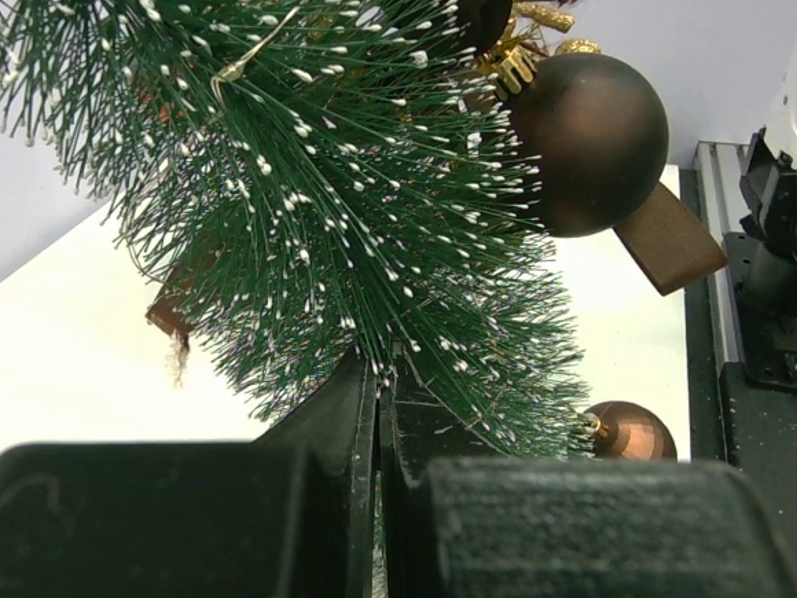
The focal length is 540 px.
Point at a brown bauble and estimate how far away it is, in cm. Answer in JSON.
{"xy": [588, 116], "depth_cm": 12.9}
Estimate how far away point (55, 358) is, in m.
0.501
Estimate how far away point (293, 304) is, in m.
0.124
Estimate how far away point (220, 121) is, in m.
0.098
